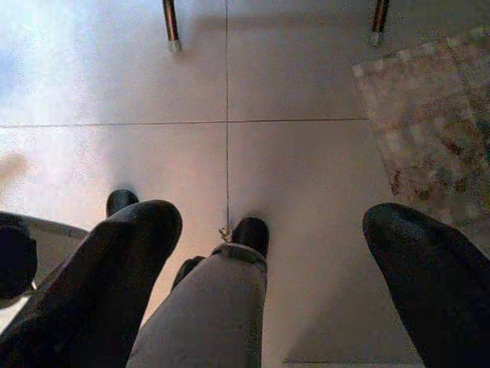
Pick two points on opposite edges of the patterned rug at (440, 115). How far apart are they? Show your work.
Physical size ≈ 36.8 cm
Edge pixels: (420, 46), (473, 222)
Size in pixels = √((473 - 420)² + (222 - 46)²) = 184 px
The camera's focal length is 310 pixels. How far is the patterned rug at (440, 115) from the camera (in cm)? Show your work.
Depth = focal length × physical size / size in pixels = 310 × 36.8 / 184 = 62.0 cm
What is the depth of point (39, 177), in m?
0.63
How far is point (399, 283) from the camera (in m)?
0.08
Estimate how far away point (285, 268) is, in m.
0.60
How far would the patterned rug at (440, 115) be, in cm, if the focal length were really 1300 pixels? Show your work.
Depth = focal length × physical size / size in pixels = 1300 × 36.8 / 184 = 260.0 cm
